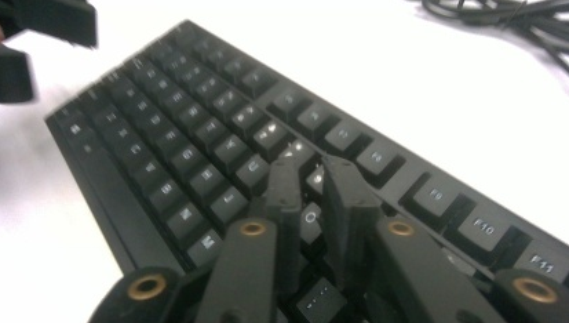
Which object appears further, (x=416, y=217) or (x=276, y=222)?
(x=416, y=217)

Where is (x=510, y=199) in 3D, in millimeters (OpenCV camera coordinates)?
(101, 17, 133)

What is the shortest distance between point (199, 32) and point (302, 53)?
3.09 inches

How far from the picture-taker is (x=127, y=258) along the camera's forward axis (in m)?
0.14

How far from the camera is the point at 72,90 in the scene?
0.799 ft

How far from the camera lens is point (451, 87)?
0.17 meters

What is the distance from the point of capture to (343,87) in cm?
19.0

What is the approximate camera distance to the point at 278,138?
148 mm

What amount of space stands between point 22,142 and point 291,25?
221 mm

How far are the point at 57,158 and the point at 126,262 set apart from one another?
118 mm

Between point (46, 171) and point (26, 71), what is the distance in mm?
104

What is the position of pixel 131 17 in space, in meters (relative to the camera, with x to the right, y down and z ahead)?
(-0.153, -0.144, 0.297)

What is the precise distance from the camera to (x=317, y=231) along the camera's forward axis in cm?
11.3

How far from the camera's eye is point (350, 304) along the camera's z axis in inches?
4.03

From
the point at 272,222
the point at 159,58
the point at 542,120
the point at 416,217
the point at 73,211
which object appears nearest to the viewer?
the point at 272,222

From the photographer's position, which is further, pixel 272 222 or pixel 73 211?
pixel 73 211

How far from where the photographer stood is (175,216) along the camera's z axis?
0.450 ft

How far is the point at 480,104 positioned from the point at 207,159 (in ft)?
0.49

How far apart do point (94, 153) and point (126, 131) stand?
2.2 cm

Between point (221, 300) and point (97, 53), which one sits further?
point (97, 53)

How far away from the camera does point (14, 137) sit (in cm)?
22.4

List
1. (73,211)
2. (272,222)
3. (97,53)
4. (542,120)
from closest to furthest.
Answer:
(272,222), (542,120), (73,211), (97,53)

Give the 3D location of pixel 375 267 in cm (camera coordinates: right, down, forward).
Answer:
(2.2, 2.5, 7.1)
